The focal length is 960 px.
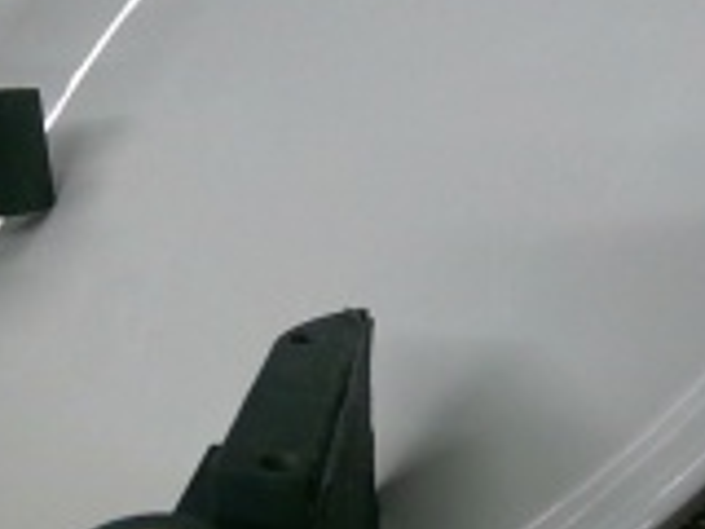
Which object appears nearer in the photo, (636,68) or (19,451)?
(636,68)

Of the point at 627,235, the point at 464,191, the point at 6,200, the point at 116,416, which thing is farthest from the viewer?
the point at 6,200

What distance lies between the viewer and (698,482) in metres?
0.07

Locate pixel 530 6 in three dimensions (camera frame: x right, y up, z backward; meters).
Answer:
(0.027, 0.038, -0.143)

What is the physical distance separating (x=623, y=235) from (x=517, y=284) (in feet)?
0.05

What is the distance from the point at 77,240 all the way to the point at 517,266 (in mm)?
112

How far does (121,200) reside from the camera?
0.19 m

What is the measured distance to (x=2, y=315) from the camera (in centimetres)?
19.2

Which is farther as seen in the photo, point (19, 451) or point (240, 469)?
point (19, 451)

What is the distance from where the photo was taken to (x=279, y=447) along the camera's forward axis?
72mm

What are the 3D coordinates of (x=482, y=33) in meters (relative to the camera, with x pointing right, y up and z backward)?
(0.021, 0.036, -0.150)

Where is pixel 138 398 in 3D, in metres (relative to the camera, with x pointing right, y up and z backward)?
(-0.034, -0.022, -0.158)

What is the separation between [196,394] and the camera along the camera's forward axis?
0.15 meters

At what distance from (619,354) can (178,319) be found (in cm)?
9.3

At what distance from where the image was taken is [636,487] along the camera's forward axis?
0.08m

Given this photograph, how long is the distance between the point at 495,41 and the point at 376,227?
34mm

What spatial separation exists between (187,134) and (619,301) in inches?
4.59

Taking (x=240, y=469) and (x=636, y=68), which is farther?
(x=636, y=68)

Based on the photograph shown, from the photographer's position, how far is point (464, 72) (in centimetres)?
14.8

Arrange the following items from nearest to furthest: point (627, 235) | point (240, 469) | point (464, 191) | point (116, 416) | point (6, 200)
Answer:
point (240, 469) < point (627, 235) < point (464, 191) < point (116, 416) < point (6, 200)

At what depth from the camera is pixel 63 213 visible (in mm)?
202

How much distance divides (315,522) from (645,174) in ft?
0.18

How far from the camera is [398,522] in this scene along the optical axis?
0.09m
